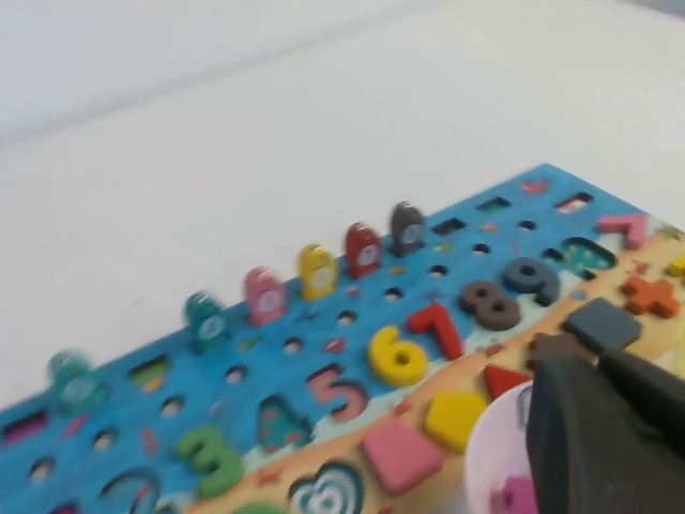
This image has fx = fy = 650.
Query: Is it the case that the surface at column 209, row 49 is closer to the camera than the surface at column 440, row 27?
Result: Yes.
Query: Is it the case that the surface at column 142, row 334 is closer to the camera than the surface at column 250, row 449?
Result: No.
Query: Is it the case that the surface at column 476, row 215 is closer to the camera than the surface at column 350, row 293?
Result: No.
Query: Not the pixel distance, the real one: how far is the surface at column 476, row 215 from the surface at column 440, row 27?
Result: About 469 mm.
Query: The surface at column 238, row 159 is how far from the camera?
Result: It's roughly 607 mm from the lens.
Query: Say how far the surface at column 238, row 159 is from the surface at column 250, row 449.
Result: 337 mm
